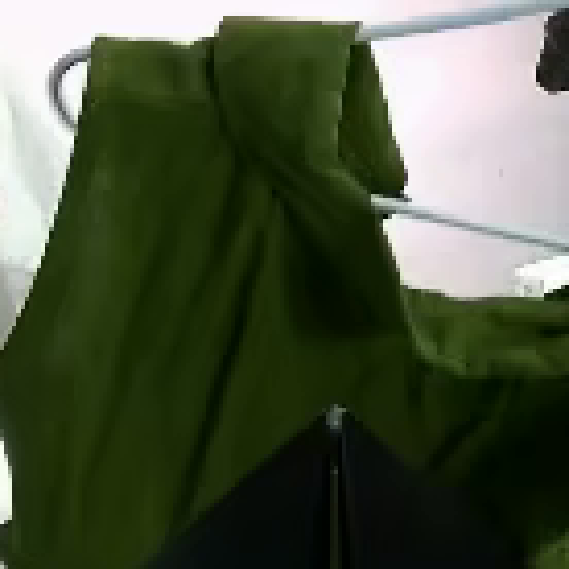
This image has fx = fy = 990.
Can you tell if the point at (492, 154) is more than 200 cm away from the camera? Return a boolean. false
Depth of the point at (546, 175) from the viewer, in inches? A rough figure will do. 39 in
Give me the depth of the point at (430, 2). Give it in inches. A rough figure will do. 42 in
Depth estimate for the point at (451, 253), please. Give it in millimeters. 899 mm
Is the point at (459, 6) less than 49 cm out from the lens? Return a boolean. false
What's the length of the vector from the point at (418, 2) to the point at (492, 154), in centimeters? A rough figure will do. 20 cm
